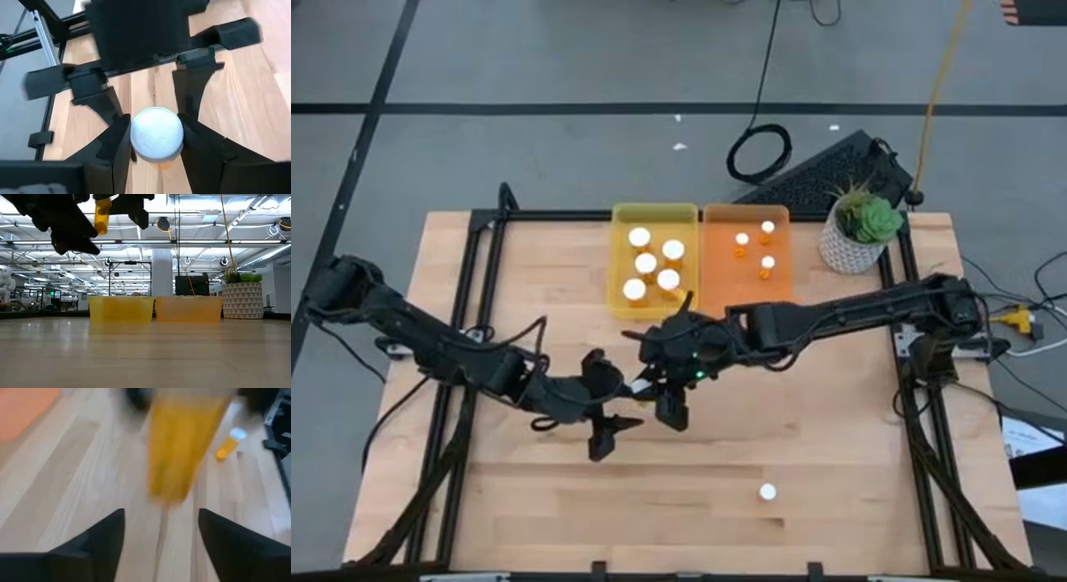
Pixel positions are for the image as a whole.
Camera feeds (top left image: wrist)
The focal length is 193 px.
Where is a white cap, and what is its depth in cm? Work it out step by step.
Pixel: (157, 132)
Edge pixels: (132, 118), (181, 151)
Size in the image = √((181 - 132)² + (151 - 118)²) = 59 px
True size ≈ 2.8 cm
Distance = focal length · true size / size in the image = 193 · 2.8 / 59 = 9.2 cm
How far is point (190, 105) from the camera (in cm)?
15.9
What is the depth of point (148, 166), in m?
0.29
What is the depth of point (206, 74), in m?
0.15
